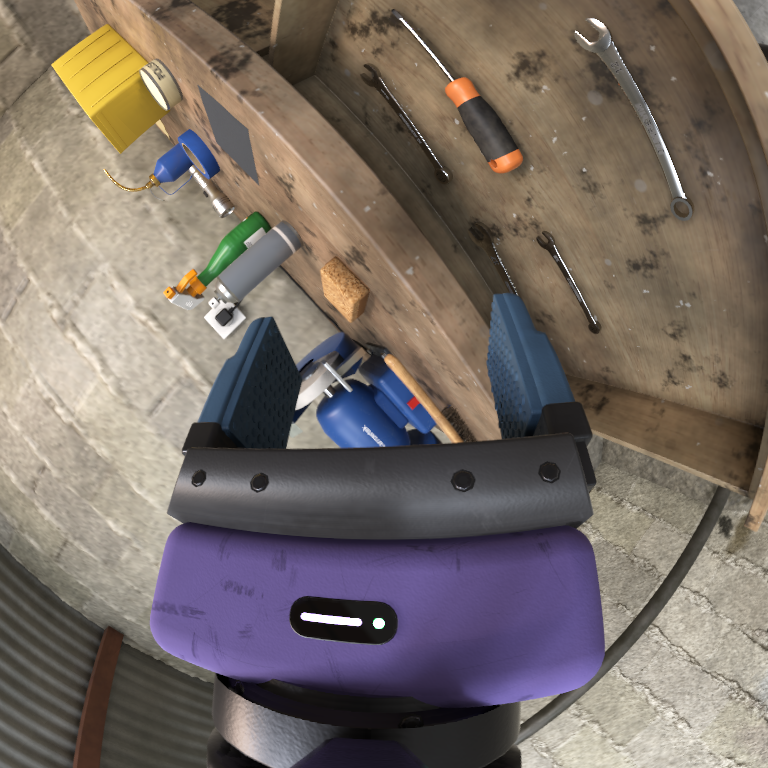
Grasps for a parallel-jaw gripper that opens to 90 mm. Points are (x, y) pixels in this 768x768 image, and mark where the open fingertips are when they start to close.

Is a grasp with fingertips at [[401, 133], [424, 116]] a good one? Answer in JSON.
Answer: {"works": true}

